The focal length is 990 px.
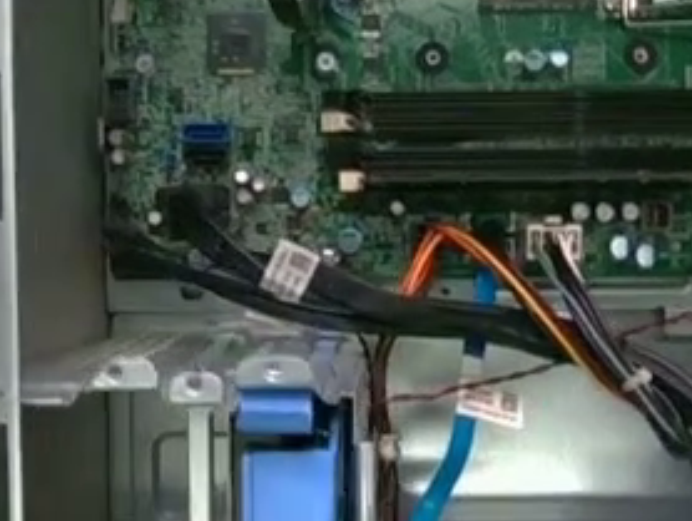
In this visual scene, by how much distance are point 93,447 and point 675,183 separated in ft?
0.76

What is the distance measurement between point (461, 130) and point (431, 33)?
3.8 centimetres

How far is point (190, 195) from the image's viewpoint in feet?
1.03

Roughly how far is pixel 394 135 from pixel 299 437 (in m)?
0.16

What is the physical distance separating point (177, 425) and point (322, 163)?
11.5cm

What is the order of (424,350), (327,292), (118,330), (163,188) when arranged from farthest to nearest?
(118,330)
(424,350)
(163,188)
(327,292)

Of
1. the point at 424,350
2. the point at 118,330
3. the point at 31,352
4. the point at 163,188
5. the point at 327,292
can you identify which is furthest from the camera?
the point at 118,330

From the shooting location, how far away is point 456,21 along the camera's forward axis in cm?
36.1

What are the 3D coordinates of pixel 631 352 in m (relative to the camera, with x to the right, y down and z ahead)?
(0.091, 0.029, 0.314)

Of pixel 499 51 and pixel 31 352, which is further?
pixel 499 51

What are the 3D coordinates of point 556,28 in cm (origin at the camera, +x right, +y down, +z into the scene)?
(7.6, -8.4, 35.9)

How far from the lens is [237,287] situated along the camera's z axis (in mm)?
305

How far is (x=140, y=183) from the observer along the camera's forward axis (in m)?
0.36

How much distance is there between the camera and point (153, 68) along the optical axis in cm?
36.2

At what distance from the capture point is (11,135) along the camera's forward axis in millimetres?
215

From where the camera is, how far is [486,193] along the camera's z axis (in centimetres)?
35.6

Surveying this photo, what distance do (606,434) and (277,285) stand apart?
0.516ft

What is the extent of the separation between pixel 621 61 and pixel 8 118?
0.750ft

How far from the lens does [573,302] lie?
12.35 inches

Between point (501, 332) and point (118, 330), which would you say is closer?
point (501, 332)

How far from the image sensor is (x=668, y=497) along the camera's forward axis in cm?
37.9

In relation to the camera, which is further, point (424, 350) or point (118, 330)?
point (118, 330)

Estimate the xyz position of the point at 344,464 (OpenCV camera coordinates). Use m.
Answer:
(0.000, 0.049, 0.237)
